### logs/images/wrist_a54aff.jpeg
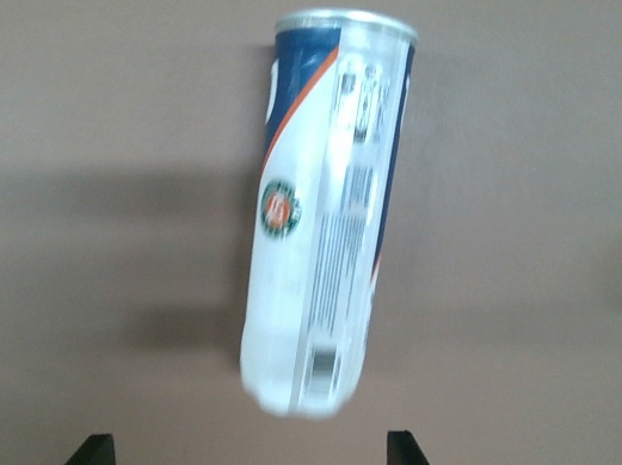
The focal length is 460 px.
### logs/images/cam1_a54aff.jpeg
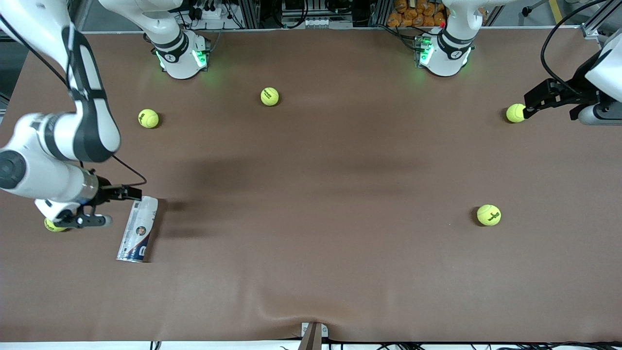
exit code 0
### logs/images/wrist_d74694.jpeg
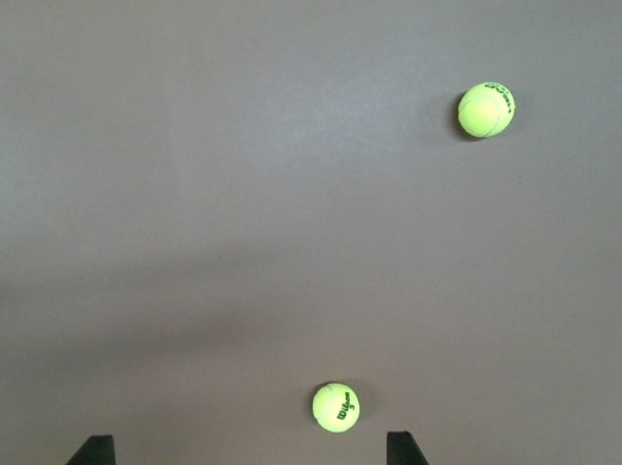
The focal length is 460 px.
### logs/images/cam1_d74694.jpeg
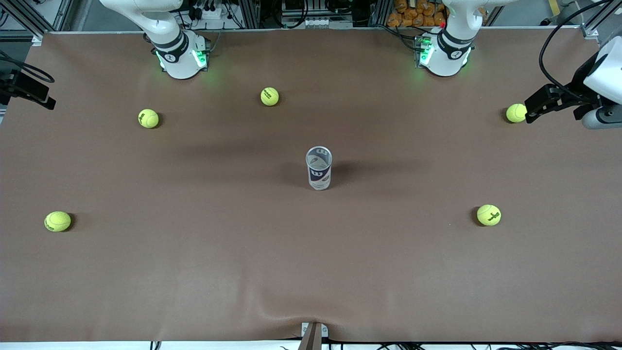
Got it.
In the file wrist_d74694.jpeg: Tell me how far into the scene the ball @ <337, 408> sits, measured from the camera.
649 mm.
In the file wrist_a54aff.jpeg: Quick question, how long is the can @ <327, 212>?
208 mm.
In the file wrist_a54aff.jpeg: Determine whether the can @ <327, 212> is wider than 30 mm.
Yes.
